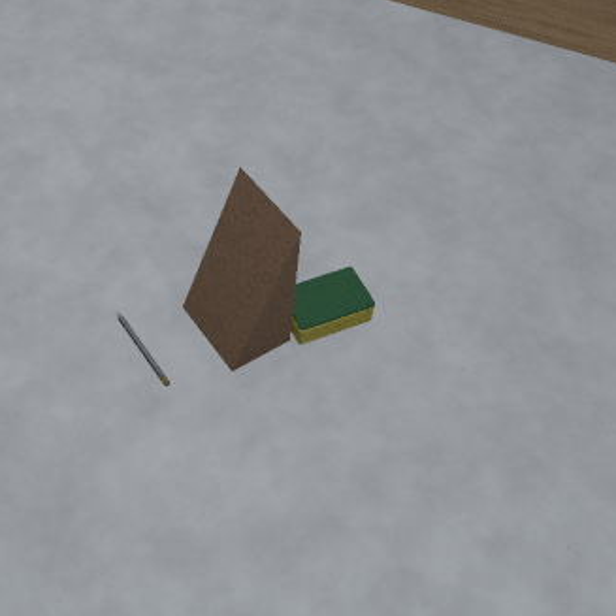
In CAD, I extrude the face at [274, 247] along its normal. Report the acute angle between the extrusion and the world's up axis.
67°
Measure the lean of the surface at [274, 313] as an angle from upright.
0°
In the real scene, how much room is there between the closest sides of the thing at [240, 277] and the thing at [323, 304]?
0.7 cm
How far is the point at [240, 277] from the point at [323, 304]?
11.3 cm
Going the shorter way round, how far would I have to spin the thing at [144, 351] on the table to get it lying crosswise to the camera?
54°
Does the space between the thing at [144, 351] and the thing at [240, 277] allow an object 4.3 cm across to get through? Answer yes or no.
yes
